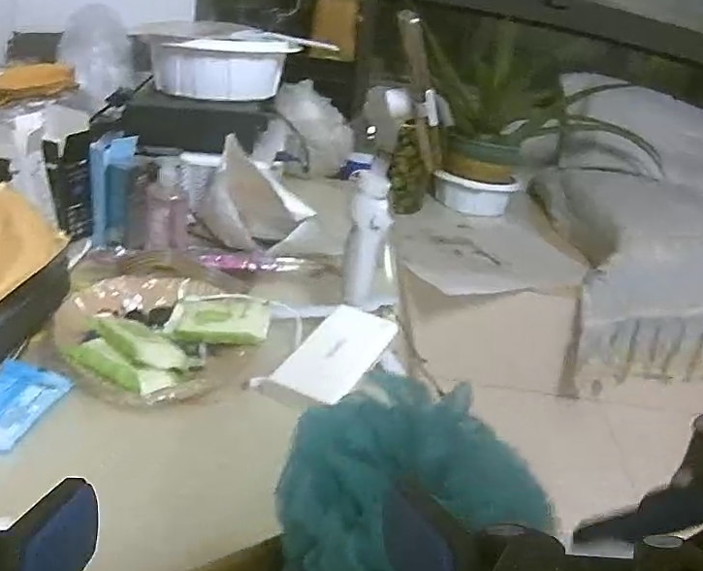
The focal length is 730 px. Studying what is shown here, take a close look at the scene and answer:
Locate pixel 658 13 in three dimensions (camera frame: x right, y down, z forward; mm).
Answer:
(1115, -960, 2253)

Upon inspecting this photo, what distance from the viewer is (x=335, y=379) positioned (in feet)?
2.365

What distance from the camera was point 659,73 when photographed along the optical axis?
223.3cm

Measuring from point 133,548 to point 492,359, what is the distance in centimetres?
120.9

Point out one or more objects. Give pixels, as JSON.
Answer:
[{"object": "shallow glass dish", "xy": [151, 343]}, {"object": "teal mesh pouf", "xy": [403, 459]}]

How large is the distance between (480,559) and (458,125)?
1.931 metres

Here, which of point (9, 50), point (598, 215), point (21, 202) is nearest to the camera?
point (21, 202)

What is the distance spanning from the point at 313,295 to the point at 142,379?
1.001 feet

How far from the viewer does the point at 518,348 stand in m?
1.603

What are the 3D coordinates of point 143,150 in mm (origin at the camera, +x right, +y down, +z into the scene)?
(-304, -202, 1017)

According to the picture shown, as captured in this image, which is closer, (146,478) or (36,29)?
(146,478)

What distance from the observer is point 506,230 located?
1866 mm

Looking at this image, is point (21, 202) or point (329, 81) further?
point (329, 81)

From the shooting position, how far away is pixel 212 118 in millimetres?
1042

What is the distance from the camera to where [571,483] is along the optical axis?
1.365m

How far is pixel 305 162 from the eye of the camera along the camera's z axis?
4.470 feet

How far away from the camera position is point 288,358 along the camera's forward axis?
0.743m

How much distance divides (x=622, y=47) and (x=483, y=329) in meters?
1.269
